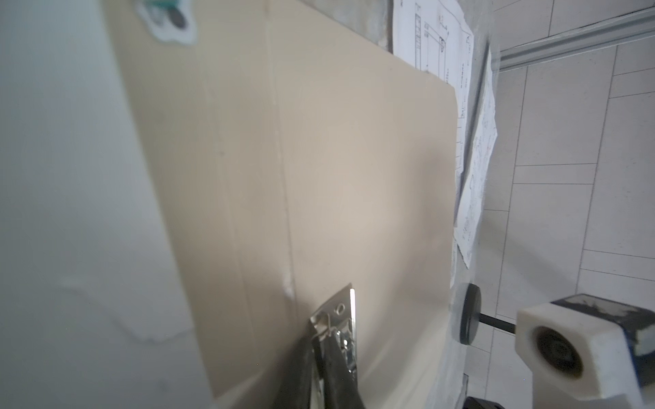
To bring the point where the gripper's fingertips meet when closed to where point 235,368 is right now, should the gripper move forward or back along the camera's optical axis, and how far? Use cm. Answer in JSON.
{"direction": "back", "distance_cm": 1.8}

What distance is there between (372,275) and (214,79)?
0.111m

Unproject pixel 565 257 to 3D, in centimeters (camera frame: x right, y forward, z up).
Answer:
(54.1, 49.4, -8.2)

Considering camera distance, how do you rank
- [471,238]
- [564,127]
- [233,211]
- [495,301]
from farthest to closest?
[495,301] → [564,127] → [471,238] → [233,211]

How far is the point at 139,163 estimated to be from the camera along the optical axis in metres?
0.052

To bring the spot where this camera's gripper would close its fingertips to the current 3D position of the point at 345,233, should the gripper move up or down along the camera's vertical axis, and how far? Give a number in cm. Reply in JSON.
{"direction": "up", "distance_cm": 4.4}

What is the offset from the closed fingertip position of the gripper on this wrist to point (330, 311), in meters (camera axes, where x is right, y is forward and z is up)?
(0.007, 0.013, 0.010)

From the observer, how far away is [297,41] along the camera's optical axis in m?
0.076

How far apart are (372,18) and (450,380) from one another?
0.522 m

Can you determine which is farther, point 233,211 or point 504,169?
point 504,169

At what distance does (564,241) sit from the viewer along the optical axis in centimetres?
49.4

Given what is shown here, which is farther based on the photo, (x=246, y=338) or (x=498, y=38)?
(x=498, y=38)

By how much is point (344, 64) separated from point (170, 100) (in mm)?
70

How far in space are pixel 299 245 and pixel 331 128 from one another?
4.5 cm

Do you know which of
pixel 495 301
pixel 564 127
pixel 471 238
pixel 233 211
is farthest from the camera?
pixel 495 301

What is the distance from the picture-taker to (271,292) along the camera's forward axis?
81mm

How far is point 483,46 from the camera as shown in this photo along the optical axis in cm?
33.8

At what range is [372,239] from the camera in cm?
12.4

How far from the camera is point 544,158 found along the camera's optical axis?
1.685 feet

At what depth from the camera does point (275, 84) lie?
71mm

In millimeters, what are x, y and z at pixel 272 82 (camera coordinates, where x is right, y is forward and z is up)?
(-14, 71, 39)

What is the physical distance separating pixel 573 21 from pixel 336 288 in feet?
2.187

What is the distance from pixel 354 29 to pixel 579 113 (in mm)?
657

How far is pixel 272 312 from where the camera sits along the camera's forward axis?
8.3 centimetres

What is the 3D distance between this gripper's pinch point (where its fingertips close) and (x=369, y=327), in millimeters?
55

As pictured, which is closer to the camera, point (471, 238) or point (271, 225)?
point (271, 225)

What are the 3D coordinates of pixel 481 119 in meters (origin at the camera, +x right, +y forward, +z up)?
(0.262, 0.362, 0.145)
